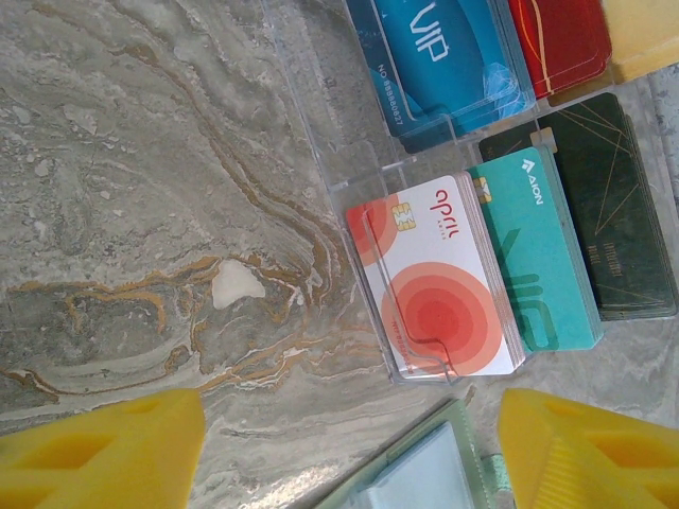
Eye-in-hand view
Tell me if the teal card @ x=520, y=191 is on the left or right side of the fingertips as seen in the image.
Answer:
right
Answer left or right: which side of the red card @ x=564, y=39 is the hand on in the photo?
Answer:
left
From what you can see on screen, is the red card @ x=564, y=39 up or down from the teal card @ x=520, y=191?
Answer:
up
